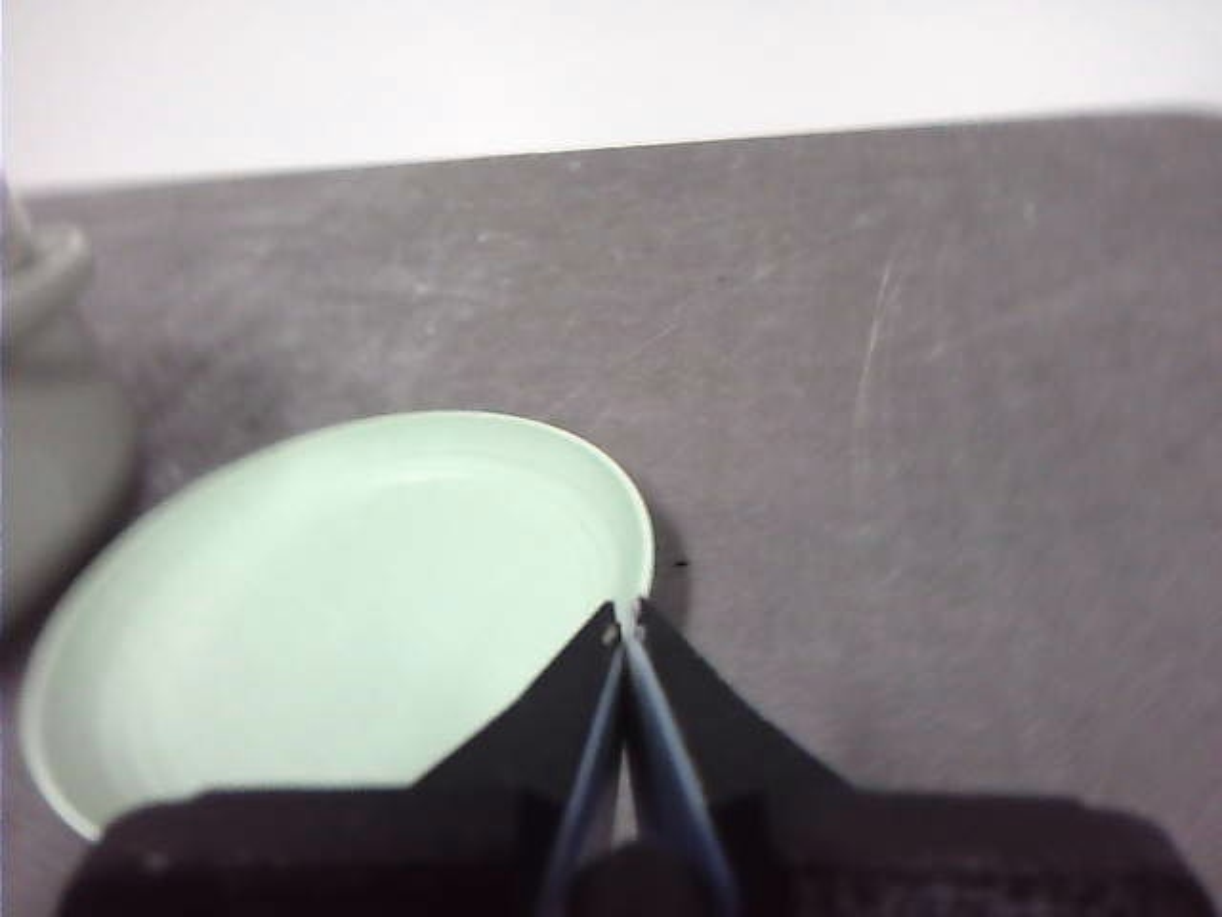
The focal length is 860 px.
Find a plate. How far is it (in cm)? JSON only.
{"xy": [316, 619], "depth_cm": 30.5}
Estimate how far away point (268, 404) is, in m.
0.449
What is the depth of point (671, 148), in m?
0.741
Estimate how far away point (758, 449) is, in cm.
36.2
